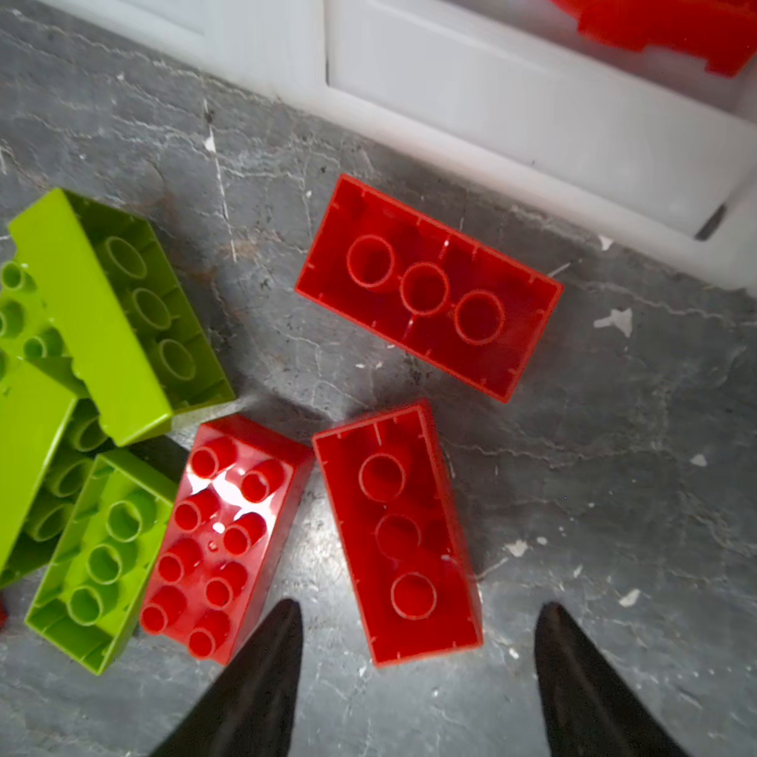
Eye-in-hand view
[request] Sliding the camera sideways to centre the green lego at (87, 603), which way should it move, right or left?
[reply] Left.
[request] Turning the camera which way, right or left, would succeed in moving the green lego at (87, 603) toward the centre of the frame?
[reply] Left.
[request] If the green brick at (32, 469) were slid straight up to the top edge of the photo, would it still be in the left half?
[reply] Yes.
